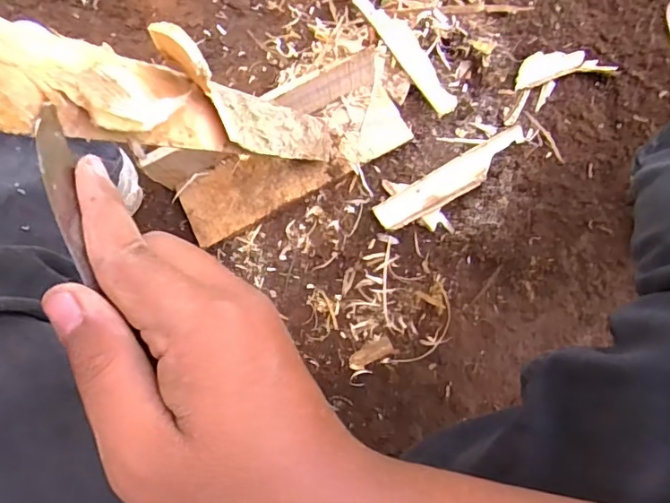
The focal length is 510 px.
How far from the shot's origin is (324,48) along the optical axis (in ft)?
2.185

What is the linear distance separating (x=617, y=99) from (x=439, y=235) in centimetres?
30.1

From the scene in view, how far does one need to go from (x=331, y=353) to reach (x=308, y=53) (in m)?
0.396

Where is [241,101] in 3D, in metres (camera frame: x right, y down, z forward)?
(-0.074, -0.118, 0.406)

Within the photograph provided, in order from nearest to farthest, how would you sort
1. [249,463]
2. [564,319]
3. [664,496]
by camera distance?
1. [249,463]
2. [664,496]
3. [564,319]

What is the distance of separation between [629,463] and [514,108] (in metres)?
0.497

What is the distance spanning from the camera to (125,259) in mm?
171

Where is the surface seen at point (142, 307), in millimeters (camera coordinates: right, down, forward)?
(-63, 18, 168)

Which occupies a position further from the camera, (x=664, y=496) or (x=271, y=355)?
(x=664, y=496)

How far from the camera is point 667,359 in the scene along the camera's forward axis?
0.734 ft

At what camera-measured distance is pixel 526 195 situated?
60.4 cm

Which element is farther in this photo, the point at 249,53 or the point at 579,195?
the point at 249,53

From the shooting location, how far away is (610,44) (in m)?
0.675

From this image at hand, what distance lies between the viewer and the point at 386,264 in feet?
1.956

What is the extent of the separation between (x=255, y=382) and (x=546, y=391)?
0.186 meters

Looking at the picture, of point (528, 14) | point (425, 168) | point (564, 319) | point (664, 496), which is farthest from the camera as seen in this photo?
point (528, 14)

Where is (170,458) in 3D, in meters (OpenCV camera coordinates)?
(-0.050, 0.062, 0.156)

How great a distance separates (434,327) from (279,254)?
20.1 cm

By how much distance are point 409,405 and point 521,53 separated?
0.469 metres

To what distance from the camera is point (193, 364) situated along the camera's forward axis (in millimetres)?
160

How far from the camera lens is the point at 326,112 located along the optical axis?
63.6cm

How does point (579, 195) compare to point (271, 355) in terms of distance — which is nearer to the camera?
point (271, 355)

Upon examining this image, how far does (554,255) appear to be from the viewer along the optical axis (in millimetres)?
587
